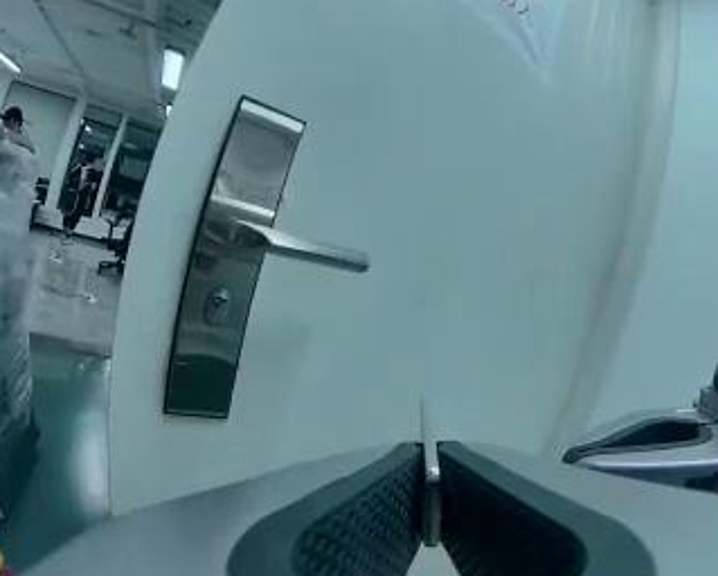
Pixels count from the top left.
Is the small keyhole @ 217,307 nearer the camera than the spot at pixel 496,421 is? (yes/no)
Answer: yes
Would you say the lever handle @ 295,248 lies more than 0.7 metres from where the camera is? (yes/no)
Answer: no
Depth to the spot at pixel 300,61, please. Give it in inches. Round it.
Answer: roughly 13 inches
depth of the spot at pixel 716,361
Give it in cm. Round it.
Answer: roughly 47 centimetres
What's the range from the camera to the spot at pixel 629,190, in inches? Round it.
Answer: roughly 26 inches
